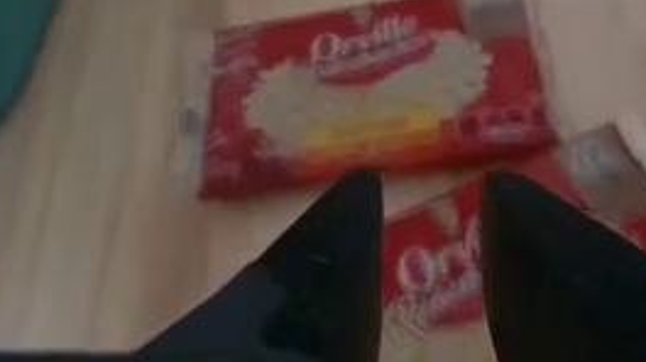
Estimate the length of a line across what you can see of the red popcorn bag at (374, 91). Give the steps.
Real span ≈ 16.1 cm
Endpoints: (198, 125), (537, 61)
Apparent span = √((537 - 198)² + (125 - 61)²) = 345 px
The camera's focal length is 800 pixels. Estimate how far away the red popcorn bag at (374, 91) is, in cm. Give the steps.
Distance = focal length × real span / apparent span = 800 × 16.1 / 345 = 37.3 cm
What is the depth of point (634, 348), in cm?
6.1
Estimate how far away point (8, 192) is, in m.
0.391
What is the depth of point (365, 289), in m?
0.077
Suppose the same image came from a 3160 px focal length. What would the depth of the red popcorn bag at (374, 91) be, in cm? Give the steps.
Distance = focal length × real span / apparent span = 3160 × 16.1 / 345 = 147.5 cm
